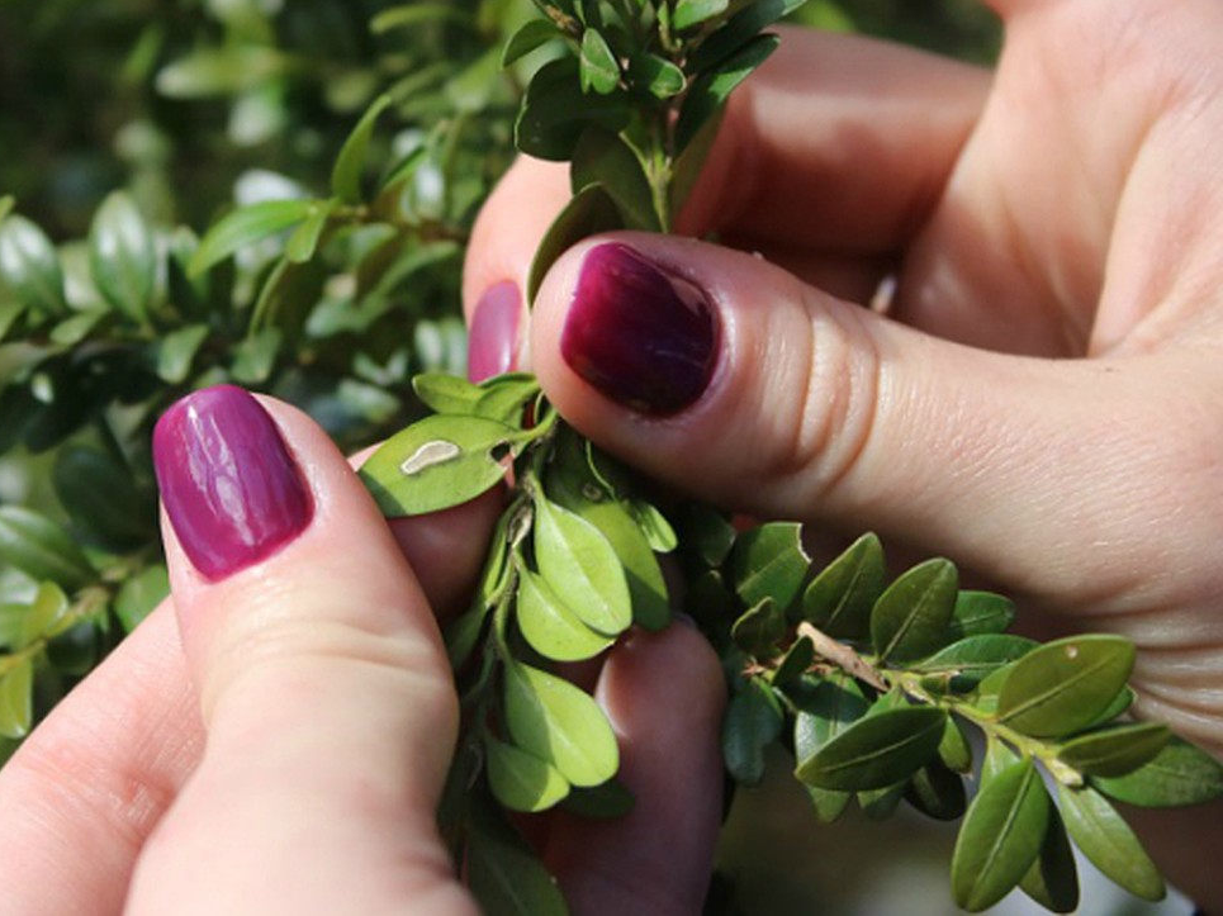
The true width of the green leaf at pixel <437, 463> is 0.008 metres.
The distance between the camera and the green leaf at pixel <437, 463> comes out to 0.202 metres.
